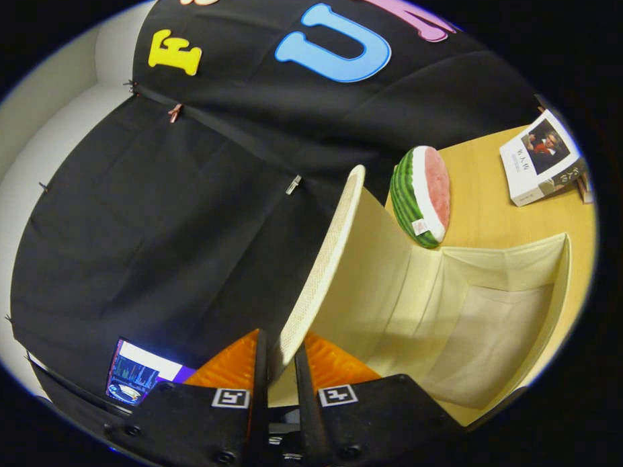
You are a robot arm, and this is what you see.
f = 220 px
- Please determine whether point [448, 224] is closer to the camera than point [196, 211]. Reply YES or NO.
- YES
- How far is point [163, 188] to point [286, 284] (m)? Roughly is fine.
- 0.78 m
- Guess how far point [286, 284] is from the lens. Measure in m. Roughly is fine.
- 0.98 m
